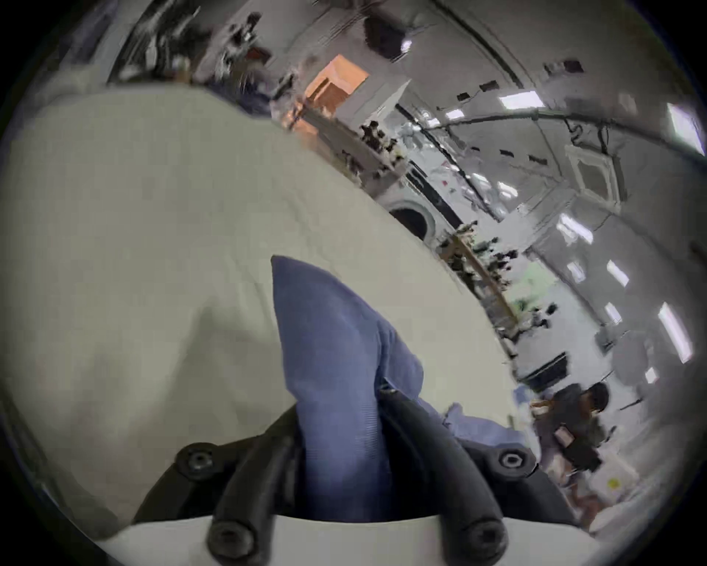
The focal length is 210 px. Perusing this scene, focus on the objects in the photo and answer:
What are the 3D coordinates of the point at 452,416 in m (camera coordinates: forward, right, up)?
(0.273, 0.161, -0.218)

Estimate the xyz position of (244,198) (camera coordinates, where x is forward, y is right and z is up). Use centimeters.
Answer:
(27.9, -16.8, 13.2)

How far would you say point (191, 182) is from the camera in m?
0.21

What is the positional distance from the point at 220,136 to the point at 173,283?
42.6 cm

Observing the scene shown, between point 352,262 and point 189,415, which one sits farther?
point 352,262

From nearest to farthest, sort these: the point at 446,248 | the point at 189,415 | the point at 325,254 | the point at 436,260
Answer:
1. the point at 189,415
2. the point at 325,254
3. the point at 436,260
4. the point at 446,248

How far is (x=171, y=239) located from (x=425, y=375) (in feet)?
1.28

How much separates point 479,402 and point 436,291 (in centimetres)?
36.3

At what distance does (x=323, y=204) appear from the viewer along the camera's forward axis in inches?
18.64

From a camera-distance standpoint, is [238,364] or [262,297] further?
[262,297]

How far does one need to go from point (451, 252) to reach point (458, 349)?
1.28 metres

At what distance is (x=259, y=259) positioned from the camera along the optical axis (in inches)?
9.15

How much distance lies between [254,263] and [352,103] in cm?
635.9

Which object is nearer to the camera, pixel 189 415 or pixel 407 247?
pixel 189 415

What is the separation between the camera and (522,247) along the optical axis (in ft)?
17.07

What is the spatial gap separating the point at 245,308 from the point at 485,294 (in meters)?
4.85

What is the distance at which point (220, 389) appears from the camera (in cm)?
12.4

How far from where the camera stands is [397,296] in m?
0.42

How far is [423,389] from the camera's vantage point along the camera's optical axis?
280 millimetres

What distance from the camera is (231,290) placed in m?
0.18

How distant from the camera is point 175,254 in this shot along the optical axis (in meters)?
0.15

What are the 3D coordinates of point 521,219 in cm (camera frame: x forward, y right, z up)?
(495.7, 522.6, 199.9)

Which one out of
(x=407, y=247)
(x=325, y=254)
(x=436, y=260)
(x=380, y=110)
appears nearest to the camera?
(x=325, y=254)
